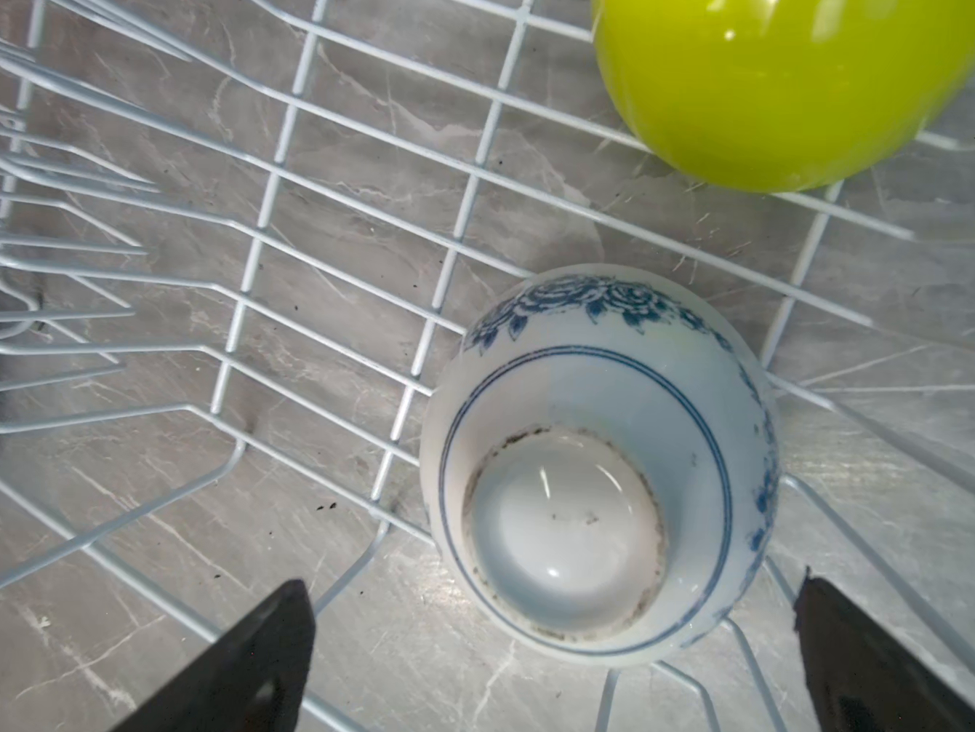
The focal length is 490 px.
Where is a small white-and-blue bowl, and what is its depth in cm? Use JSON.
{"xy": [598, 461], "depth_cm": 10.8}
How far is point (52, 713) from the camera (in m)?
0.282
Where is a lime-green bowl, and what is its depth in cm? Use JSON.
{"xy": [801, 39], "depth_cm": 10.3}
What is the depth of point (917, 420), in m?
0.165
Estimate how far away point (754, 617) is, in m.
0.183
